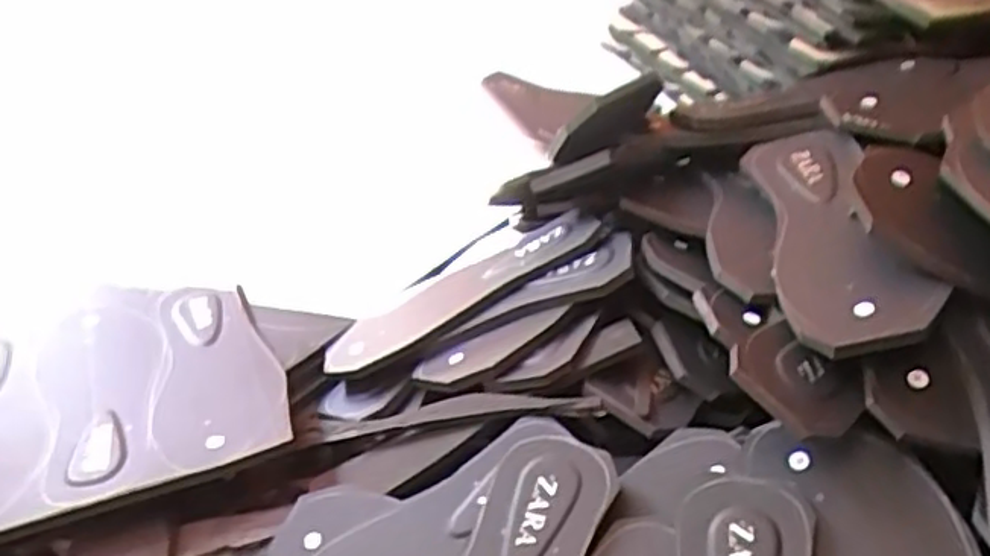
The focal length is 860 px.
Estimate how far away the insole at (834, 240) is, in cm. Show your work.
Edge pixels: (764, 143), (898, 346)
Actual size ≈ 16.4 cm
Apparent size = sqrt((898 - 764)^2 + (346 - 143)^2) = 243 px
Distance = focal length * actual size / apparent size = 860 * 16.4 / 243 = 58.0 cm
